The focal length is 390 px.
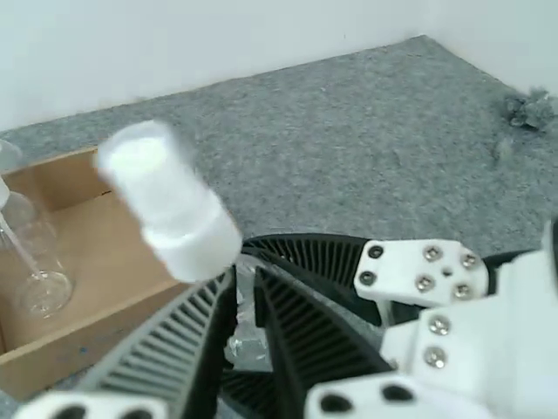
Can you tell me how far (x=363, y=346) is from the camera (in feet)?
0.301

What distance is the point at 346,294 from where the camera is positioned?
5.78 inches

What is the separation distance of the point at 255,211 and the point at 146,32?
0.254 meters

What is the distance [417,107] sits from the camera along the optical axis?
575mm

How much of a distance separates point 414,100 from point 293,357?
57.0 centimetres

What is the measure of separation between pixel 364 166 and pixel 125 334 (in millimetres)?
316

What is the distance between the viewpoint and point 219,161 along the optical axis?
1.436 ft

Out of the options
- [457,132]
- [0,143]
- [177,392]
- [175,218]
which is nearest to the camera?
[177,392]

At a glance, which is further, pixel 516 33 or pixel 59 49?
pixel 516 33

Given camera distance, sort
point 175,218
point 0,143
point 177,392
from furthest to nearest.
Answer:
point 0,143, point 175,218, point 177,392

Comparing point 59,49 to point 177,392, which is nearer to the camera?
point 177,392

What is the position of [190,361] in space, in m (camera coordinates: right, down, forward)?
(-0.019, 0.033, 0.087)

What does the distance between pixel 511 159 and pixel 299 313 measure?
1.678 ft

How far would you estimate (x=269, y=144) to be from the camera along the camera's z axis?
1.542 ft

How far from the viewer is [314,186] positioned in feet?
1.403

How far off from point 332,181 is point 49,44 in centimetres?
32.9

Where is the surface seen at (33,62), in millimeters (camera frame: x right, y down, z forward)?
(-254, -154, 409)

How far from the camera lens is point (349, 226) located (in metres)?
0.391

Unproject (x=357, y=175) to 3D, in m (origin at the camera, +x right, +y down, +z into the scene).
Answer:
(0.091, -0.042, 0.451)

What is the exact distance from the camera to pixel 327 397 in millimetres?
74

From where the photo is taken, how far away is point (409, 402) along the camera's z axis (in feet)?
0.236

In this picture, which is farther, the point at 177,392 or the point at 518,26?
the point at 518,26
